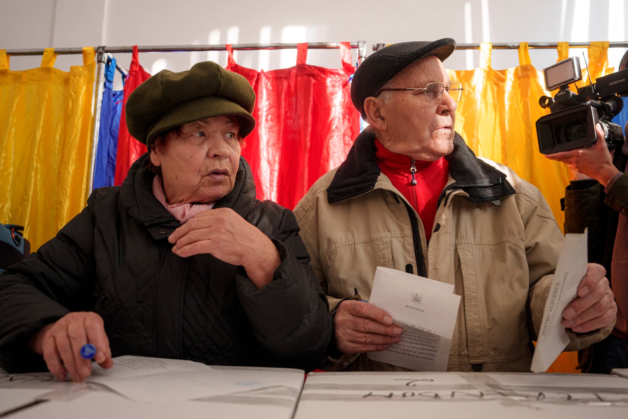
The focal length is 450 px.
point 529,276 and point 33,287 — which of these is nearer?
point 33,287

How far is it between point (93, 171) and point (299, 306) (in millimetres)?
1863

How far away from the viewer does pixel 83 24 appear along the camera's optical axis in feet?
11.9

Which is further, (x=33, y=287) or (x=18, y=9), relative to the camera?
(x=18, y=9)

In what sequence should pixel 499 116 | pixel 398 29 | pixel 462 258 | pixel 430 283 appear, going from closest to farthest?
pixel 430 283 < pixel 462 258 < pixel 499 116 < pixel 398 29

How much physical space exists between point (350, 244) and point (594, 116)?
3.22 ft

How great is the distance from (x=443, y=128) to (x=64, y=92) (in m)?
2.20

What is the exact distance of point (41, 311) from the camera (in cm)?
93

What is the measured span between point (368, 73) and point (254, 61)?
221cm

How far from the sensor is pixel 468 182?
1.37m

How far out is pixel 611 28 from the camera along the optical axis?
11.0 feet

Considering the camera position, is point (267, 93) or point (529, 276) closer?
point (529, 276)

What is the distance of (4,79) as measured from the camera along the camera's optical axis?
8.48 ft

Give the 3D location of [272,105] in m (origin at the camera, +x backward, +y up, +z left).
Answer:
(-2.51, 0.58, 0.23)

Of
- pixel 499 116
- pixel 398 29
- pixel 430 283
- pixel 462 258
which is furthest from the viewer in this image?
pixel 398 29

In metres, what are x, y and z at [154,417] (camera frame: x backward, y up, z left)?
(-0.56, -0.26, 0.20)

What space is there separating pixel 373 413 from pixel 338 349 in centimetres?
60

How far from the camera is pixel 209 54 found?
3629 mm

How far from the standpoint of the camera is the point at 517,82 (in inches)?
93.1

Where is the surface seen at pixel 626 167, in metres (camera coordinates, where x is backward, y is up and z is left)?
(-1.65, 0.15, -1.15)

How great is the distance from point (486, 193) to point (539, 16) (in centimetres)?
278

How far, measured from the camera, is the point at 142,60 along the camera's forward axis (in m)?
3.61

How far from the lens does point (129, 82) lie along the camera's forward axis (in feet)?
8.25
